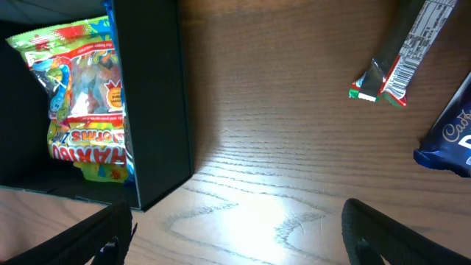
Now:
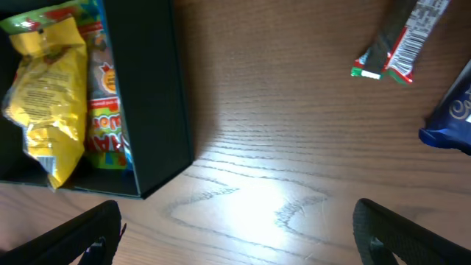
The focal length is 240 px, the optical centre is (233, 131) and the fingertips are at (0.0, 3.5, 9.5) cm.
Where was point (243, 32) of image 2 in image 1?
[246, 53]
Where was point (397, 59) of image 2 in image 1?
[392, 84]
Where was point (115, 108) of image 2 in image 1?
[118, 124]
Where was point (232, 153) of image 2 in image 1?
[233, 169]
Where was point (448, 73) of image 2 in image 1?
[440, 98]
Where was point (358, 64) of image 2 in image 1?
[355, 87]
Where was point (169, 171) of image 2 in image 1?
[170, 184]
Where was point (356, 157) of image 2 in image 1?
[354, 175]
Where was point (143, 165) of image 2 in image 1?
[145, 179]
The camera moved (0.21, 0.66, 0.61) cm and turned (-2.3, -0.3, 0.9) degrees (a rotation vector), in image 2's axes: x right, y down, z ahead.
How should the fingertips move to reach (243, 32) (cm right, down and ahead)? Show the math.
Match in image 1: (246, 53)
Lens distortion: small
With the camera's turn undone = (246, 53) rotated by (2.3, 0.3, -0.9) degrees = (246, 42)
Shift in y = 42 - 32 = 10 px
Pixels from centre = 42 - 131 = -89 px
Depth = (focal length * move down - pixels from centre * move ahead) / shift = (240 * 0.66 - (-89) * 0.61) / 10 = (158.4 - (-54.29)) / 10 = 212.69 / 10 = 21.3 cm
Right of the camera = (x - centre x) * depth / focal length = (243 - 233) * 21.3 / 240 = 0.9 cm
Down from the camera = (y - centre y) * depth / focal length = (32 - 131) * 21.3 / 240 = -8.8 cm
Offset = (right, down, depth) - fingertips = (0.9, -8.8, 21.3) - (0.0, 3.5, 9.5) = (0.9, -12.3, 11.8) cm
Would closing now pinch that exact spot? no
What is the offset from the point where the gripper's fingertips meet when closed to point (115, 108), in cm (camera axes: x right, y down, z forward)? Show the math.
Match in image 1: (118, 124)
Lens distortion: small
With the camera's turn undone = (118, 124) rotated by (2.3, 0.3, -0.9) degrees = (119, 116)
Shift in y = 116 - 108 = 8 px, too small to triangulate
Depth by eye: about 24.6 cm
Right of the camera = (x - centre x) * depth / focal length = (115 - 233) * 24.6 / 240 = -12.1 cm
Down from the camera = (y - centre y) * depth / focal length = (108 - 131) * 24.6 / 240 = -2.4 cm
Offset = (right, down, depth) - fingertips = (-12.1, -2.4, 24.6) - (0.0, 3.5, 9.5) = (-12.1, -5.9, 15.1) cm
Would closing now pinch that exact spot? no
